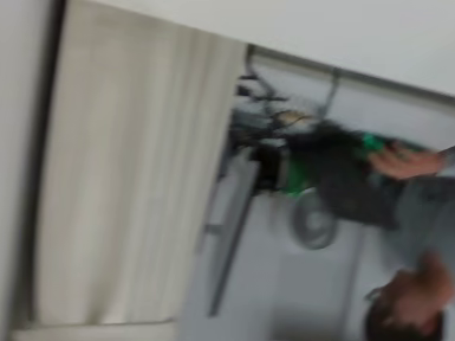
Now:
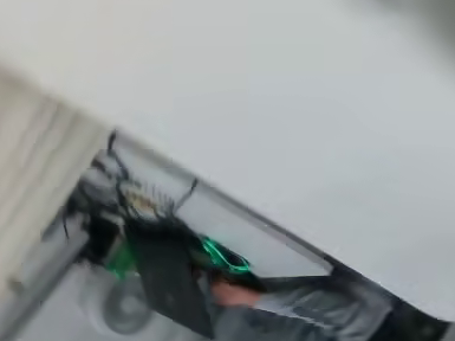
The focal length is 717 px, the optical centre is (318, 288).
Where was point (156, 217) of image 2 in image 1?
[309, 126]
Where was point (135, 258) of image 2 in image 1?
[305, 174]
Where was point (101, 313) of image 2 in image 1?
[293, 234]
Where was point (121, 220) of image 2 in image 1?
[281, 142]
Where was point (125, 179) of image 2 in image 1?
[271, 98]
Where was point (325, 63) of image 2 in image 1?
out of view
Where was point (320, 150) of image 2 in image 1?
out of view
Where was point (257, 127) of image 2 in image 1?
out of view
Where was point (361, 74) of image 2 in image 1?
out of view
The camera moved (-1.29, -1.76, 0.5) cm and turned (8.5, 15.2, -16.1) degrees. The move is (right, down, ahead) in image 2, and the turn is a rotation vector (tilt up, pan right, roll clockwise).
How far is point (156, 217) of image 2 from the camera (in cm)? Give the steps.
In image 1: (309, 126)
Lens distortion: small
With the camera's turn undone = (309, 126) rotated by (-8.5, -15.2, 16.1) degrees = (150, 208)
Disparity in y = 208 − 217 = -9 px, too small to triangulate
Depth by eye ≈ 169.0 cm
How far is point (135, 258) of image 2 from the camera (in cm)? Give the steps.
In image 1: (305, 174)
Lens distortion: small
With the camera's turn undone = (305, 174) rotated by (-8.5, -15.2, 16.1) degrees = (131, 252)
Disparity in y = 252 − 258 = -6 px, too small to triangulate
Depth by eye ≈ 200.0 cm
